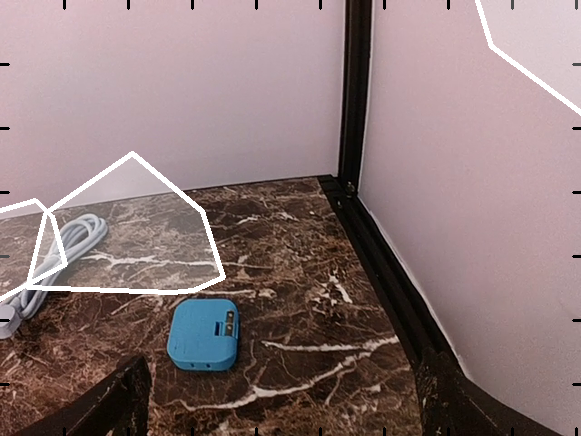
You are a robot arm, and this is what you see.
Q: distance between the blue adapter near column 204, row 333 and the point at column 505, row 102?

The segment joining the blue adapter near column 204, row 333 and the point at column 505, row 102 has a length of 11.8in.

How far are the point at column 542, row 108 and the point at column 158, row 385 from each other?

The distance separating the point at column 542, row 108 and the point at column 158, row 385 is roughly 13.8in.

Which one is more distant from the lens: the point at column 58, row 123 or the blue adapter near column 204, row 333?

Looking at the point at column 58, row 123 and the blue adapter near column 204, row 333, the one further back is the point at column 58, row 123.

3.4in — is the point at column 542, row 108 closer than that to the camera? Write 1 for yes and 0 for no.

0

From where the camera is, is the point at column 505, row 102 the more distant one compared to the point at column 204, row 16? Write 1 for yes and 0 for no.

0

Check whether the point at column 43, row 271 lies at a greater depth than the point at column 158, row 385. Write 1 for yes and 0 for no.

1

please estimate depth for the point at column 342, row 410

The point at column 342, row 410 has a depth from the camera of 7.8in.

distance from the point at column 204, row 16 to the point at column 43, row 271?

The segment joining the point at column 204, row 16 and the point at column 43, row 271 has a length of 14.8in.

